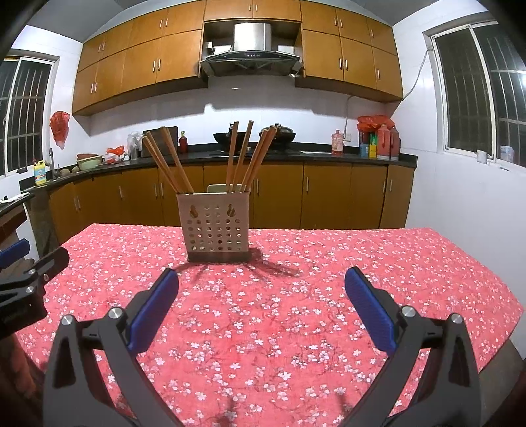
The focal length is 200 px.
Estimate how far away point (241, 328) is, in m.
0.237
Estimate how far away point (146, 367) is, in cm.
15.6
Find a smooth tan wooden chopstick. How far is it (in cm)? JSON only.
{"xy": [152, 147], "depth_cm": 27.9}
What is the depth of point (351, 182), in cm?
153.5
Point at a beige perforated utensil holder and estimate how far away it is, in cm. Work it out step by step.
Position in the image: (214, 220)
Edges: (182, 227), (248, 227)
Size in pixels = 248 - 182 = 66 px
True size ≈ 12.6 cm
Distance = focal length * true size / size in pixels = 200 * 12.6 / 66 = 38.2 cm
